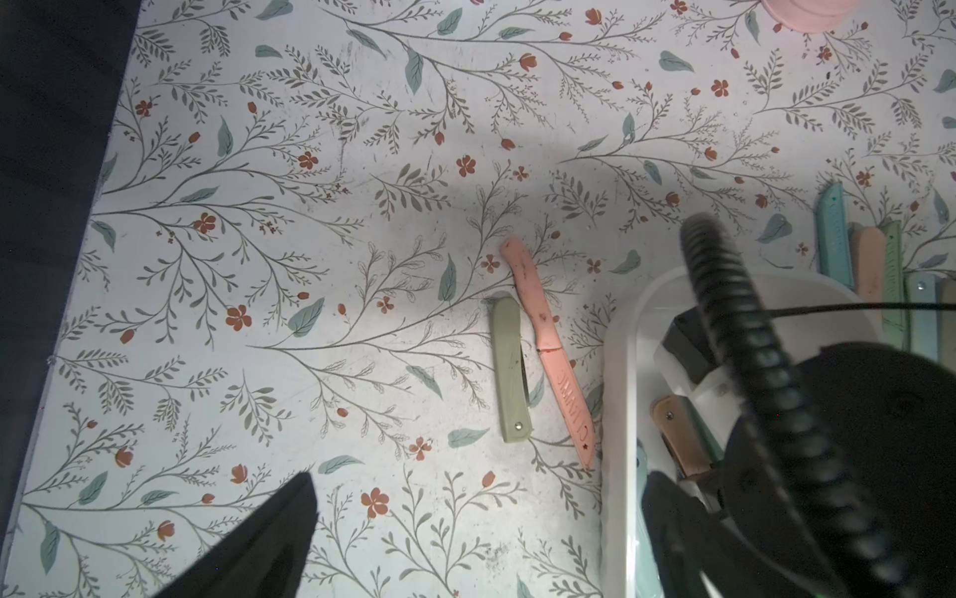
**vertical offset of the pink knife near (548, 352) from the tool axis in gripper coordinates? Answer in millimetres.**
Shift 62mm down.

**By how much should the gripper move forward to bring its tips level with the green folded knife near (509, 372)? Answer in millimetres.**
Approximately 136mm.

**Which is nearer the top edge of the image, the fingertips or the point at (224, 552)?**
The fingertips are nearer the top of the image than the point at (224, 552).

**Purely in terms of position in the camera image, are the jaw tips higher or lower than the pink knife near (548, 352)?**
In the camera image, the jaw tips appear lower than the pink knife near (548, 352).

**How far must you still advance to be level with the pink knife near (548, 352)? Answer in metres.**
0.148m or so.

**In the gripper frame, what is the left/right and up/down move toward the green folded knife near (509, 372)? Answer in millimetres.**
You'd move 23mm right and 70mm down.

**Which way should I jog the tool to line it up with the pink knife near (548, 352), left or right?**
Easy: right.

